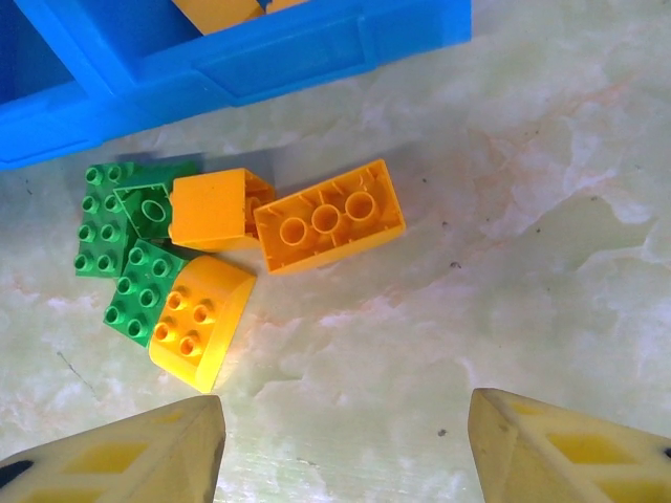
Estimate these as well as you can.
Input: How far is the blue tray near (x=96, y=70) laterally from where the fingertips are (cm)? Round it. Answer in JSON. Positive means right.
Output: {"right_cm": -10}
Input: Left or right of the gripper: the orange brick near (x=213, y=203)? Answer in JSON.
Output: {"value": "left"}
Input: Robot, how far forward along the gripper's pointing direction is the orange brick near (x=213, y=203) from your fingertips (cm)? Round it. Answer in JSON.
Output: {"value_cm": 11}
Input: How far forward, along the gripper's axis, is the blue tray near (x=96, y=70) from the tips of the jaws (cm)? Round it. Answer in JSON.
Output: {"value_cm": 12}
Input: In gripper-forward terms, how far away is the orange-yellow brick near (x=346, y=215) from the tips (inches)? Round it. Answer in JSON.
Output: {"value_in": 4}
